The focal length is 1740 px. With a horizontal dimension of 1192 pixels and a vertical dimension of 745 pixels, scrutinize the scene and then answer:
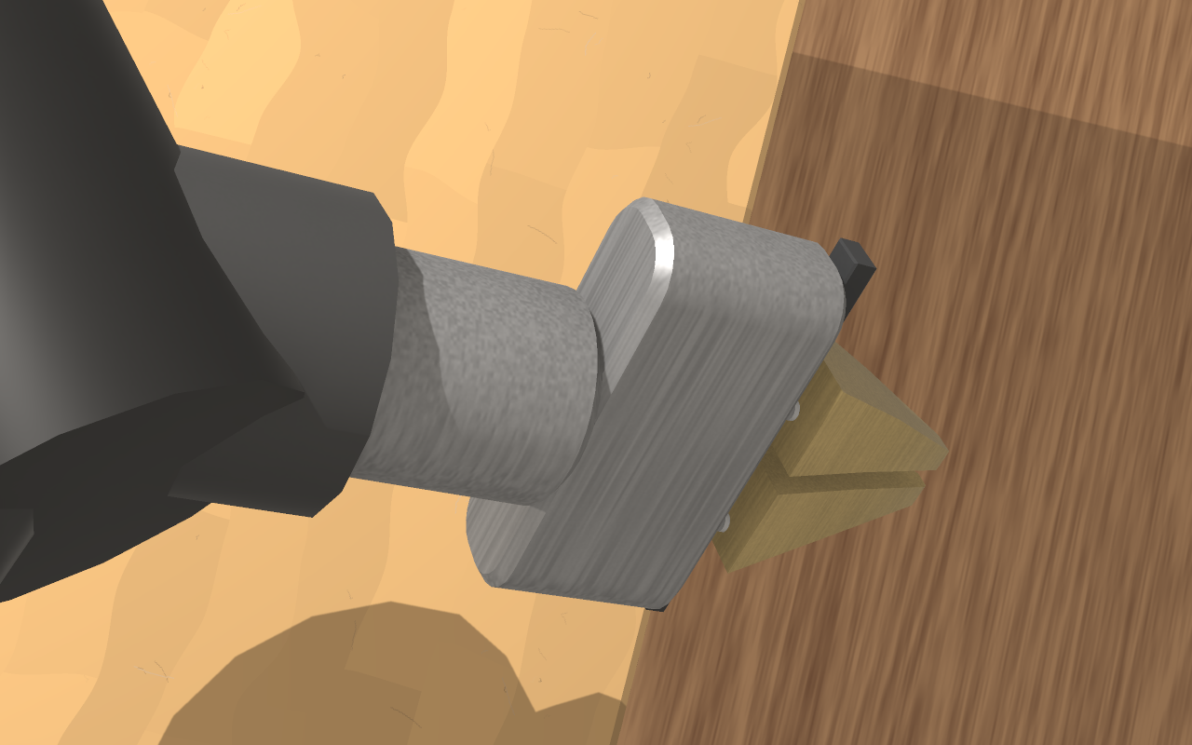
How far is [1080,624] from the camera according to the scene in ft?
4.529

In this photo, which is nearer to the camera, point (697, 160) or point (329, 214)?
point (329, 214)

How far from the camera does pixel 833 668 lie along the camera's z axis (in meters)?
1.374

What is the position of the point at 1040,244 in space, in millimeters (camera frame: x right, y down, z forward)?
(371, -107, 1454)

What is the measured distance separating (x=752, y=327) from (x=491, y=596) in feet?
0.578

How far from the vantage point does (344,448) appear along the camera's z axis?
32.9 centimetres

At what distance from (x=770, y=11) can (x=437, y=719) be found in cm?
24.2

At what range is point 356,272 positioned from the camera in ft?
1.070

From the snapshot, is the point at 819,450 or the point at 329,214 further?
the point at 819,450

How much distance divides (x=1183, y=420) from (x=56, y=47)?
1.255 metres

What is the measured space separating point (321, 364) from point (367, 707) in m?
0.206

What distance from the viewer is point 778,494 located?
39.5 cm

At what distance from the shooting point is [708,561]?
1.394 metres

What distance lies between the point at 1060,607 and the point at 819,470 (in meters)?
1.049

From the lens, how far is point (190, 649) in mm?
506

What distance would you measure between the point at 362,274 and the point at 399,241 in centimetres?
21.0

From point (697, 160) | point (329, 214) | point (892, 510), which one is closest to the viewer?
point (329, 214)

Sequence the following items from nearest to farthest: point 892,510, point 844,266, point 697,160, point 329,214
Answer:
point 329,214 → point 844,266 → point 892,510 → point 697,160

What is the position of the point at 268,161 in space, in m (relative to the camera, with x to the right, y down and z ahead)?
(-0.102, -0.066, 0.541)

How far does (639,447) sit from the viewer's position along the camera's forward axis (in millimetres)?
376

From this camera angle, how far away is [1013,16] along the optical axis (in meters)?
1.503

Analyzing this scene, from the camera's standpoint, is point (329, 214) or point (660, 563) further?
point (660, 563)

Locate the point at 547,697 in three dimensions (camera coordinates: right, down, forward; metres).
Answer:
(-0.014, 0.094, 0.502)
